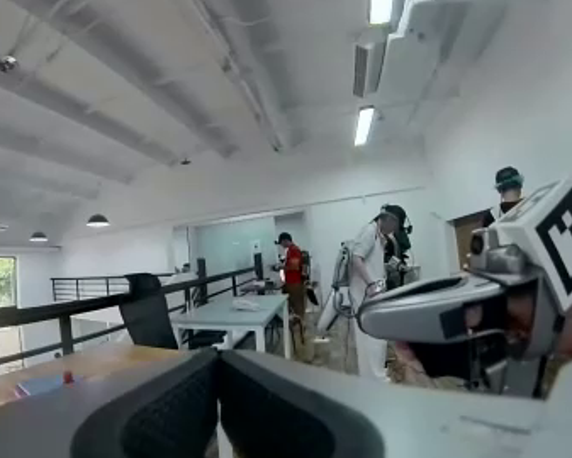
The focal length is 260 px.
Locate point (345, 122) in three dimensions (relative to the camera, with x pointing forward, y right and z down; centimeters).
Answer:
(471.1, 115.6, -193.5)

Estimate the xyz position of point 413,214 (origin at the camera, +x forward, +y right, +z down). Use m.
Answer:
(5.037, 2.473, -0.268)

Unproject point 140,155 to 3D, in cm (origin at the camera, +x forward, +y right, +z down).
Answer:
(497.1, -318.4, -169.9)

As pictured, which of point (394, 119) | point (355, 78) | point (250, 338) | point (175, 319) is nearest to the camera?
point (175, 319)

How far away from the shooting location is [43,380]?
566 millimetres

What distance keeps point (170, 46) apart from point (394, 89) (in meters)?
3.100

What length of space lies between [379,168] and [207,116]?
3.432 meters

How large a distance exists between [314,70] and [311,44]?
49.1cm

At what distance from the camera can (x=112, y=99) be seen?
10.009 feet

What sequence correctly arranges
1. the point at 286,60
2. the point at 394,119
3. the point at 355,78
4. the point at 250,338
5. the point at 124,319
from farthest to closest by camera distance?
the point at 394,119 → the point at 250,338 → the point at 286,60 → the point at 355,78 → the point at 124,319

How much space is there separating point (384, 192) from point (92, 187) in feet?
23.513

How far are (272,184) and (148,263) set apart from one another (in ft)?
11.301

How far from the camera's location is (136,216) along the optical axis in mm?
5727

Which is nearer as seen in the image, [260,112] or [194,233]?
[260,112]

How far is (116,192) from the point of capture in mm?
5858

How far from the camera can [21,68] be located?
1767 mm

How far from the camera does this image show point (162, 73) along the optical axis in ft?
9.168

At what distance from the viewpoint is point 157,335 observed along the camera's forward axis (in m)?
1.486

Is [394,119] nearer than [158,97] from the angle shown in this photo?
No

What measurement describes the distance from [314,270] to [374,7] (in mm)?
4382

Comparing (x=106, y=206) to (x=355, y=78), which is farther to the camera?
(x=106, y=206)

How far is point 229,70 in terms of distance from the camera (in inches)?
107.72

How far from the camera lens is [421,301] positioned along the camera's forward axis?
182 millimetres
